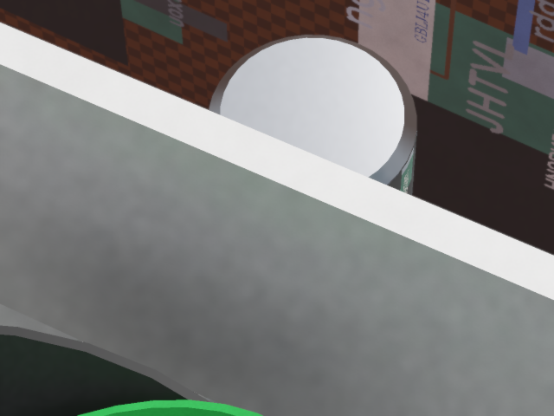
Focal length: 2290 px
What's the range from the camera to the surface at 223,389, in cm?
about 78.6 cm
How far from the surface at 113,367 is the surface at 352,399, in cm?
about 11.9 cm
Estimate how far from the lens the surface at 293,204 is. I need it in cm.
about 65.5 cm
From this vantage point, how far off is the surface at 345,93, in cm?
about 72.0 cm
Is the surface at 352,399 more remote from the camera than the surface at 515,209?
no
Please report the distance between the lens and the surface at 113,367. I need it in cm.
about 64.8 cm
